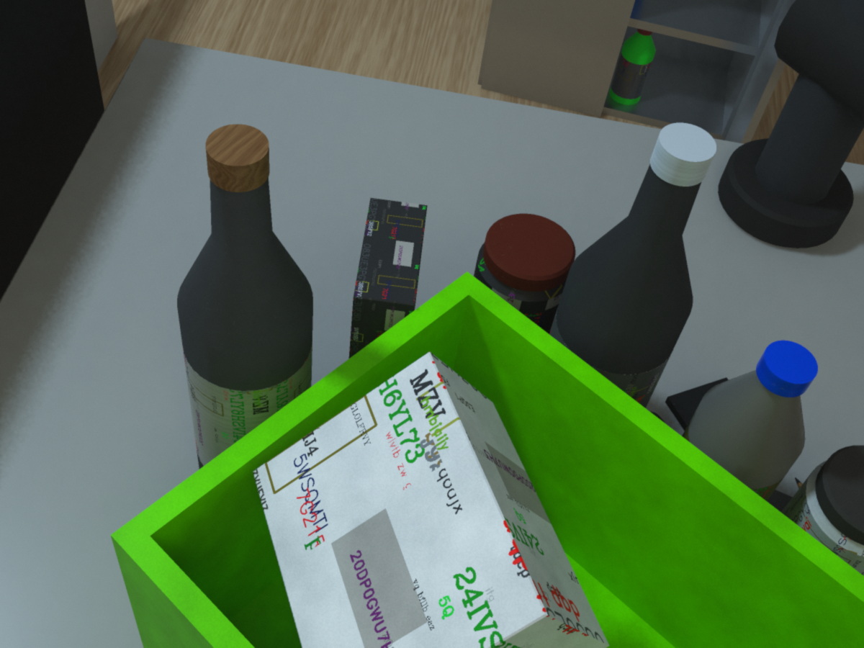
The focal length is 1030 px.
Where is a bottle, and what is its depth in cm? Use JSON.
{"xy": [242, 302], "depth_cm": 54.3}
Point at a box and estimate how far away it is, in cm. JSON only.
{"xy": [419, 527], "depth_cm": 47.1}
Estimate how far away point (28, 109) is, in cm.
92.4
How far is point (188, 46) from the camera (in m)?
1.013
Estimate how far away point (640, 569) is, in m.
0.648
